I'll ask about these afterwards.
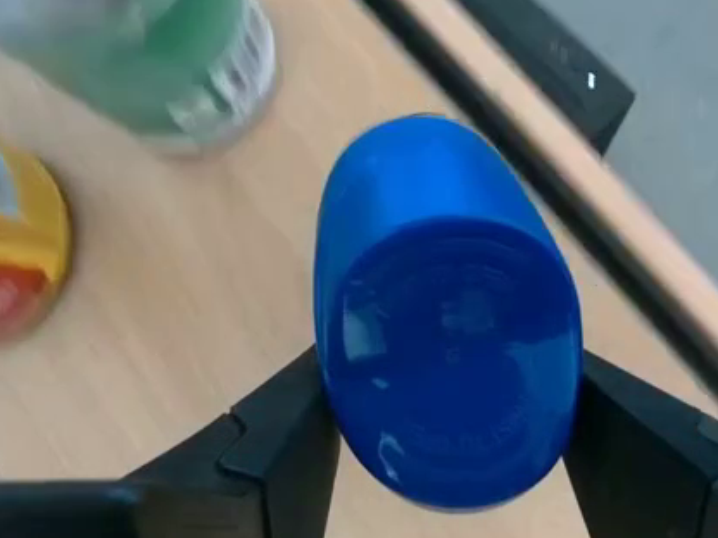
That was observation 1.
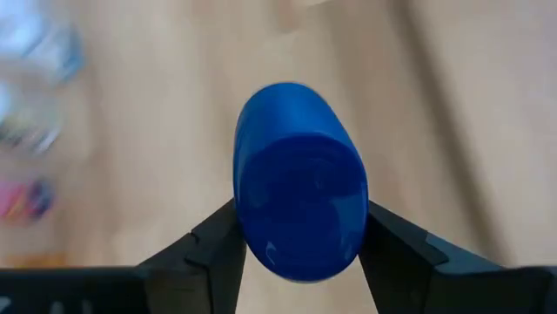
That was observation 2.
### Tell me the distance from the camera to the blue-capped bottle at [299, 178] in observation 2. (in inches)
2.9 inches

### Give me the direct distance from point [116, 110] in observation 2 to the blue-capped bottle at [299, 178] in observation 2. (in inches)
10.7 inches

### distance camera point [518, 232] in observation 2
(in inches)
9.0 inches

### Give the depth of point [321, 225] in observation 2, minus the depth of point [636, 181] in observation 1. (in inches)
-37.9 inches

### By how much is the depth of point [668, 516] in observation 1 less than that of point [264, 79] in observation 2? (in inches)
8.8 inches

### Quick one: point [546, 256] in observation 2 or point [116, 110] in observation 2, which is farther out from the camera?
point [116, 110] in observation 2

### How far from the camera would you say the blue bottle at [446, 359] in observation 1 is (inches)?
3.0 inches

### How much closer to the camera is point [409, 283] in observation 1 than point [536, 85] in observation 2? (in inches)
6.8 inches

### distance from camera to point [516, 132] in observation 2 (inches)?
9.5 inches

